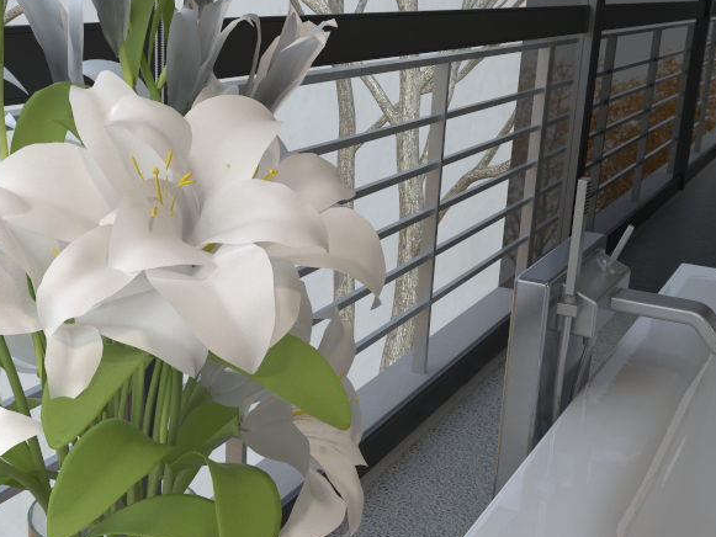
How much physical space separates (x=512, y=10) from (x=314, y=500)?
2481 millimetres

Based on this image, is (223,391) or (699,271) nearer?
(223,391)

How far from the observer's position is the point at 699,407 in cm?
195

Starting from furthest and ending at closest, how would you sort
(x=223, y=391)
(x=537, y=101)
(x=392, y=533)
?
(x=537, y=101) > (x=392, y=533) > (x=223, y=391)

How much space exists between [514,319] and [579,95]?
7.53 feet

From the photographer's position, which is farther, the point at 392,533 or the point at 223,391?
the point at 392,533

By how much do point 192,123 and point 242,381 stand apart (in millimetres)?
253

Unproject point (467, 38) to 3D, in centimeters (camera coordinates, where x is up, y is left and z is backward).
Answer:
(58, -28, -277)

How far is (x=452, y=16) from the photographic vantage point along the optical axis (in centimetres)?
265

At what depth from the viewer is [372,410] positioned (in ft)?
15.1

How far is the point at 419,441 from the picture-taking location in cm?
283

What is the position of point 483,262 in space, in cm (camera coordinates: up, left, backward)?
(3, -64, -558)

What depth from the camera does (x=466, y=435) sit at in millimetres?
2884

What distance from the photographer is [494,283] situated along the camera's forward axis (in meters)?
4.47

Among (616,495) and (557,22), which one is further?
(557,22)

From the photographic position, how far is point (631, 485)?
1.55m

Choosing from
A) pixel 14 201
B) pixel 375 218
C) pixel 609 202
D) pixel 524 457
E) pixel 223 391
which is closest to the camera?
pixel 14 201

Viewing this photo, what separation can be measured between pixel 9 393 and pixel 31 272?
70.2 inches

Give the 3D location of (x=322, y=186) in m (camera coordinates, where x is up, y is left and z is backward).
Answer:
(0.06, 0.03, -0.81)

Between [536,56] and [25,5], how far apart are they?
5551mm

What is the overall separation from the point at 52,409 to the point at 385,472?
80.4 inches

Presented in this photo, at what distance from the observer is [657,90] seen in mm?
3841

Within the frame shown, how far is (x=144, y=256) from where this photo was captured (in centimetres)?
68
